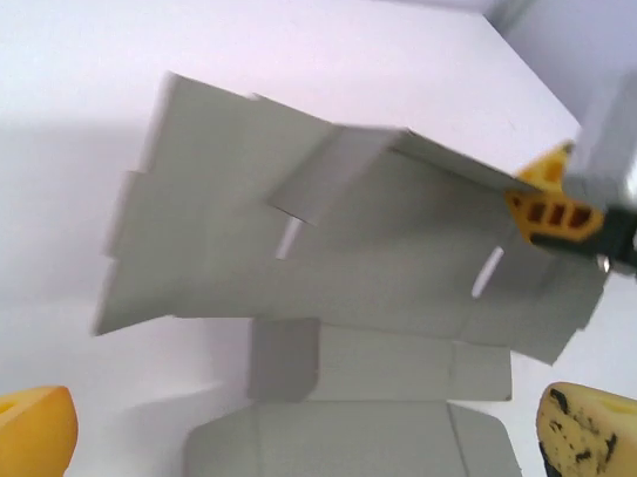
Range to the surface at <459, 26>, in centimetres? 68.3cm
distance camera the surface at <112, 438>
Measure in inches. 8.3in
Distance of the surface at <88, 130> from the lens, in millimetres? 302mm
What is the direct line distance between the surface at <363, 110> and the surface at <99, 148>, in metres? 0.253m
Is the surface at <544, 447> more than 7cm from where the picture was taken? yes
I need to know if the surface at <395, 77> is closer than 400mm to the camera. no
